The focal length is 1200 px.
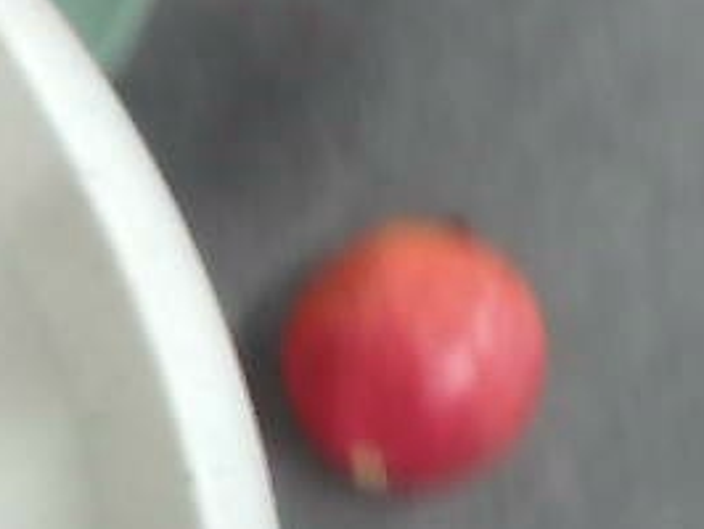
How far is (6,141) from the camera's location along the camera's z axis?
0.458 ft

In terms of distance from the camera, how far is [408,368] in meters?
0.34

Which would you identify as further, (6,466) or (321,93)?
(321,93)

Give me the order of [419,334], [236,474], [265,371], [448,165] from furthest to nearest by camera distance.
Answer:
[448,165] > [265,371] > [419,334] > [236,474]

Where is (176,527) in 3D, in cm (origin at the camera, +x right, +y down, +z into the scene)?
(-1.9, 2.9, 12.9)

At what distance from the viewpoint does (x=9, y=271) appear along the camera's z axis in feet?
0.48

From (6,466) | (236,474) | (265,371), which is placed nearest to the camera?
(236,474)

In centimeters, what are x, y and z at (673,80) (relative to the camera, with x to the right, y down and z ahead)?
(12.2, -7.0, 47.2)

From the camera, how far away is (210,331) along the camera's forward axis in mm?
102

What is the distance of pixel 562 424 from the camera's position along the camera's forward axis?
0.41 m

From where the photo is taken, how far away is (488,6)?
0.47 meters

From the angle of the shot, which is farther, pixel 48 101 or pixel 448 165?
pixel 448 165

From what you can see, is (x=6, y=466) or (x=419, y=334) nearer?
(x=6, y=466)

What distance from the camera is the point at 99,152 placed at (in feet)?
0.34

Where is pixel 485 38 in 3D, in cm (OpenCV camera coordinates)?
(5.1, -8.7, 46.9)

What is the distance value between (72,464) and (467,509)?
0.27 meters

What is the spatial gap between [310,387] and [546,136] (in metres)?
0.15

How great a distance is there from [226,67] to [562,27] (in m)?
0.13

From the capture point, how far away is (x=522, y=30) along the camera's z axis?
0.47 metres

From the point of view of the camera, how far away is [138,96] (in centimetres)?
44.0

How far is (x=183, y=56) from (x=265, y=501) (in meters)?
0.36

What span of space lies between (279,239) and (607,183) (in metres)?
0.12

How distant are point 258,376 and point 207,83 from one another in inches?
4.54
